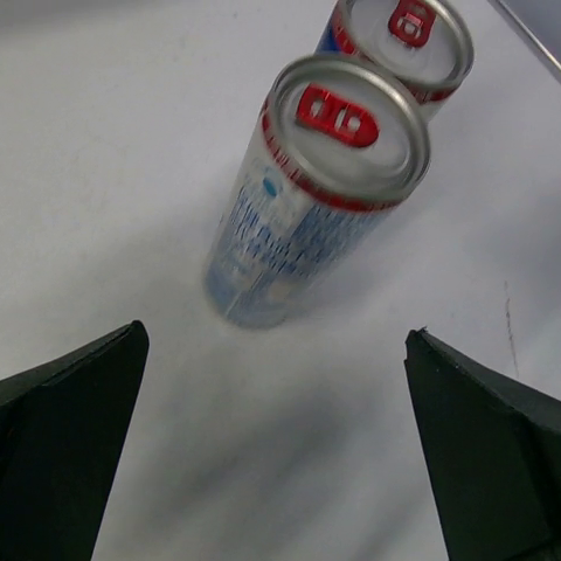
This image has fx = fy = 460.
Along the gripper's forward direction, how far do the fingertips have left to the can located at (337,152)? Measure in m. Round it. Number only.
0.03
Work out how far left or right the can located at (337,152) is from the claw. Measure in m. Round it. Number only. Positive means right.
0.02
